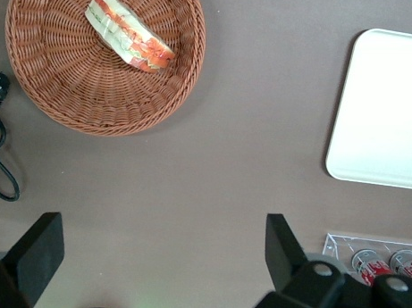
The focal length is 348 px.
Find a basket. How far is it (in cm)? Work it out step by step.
Location: (48, 80)
Edges: (5, 34), (204, 34)
Apparent span = 204 - 5 = 199 px
Physical span ≈ 29.0 cm
Depth = focal length * physical span / apparent span = 348 * 29.0 / 199 = 50.7 cm
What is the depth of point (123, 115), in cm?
55.2
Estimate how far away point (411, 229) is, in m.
0.645
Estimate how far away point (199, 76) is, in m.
0.576
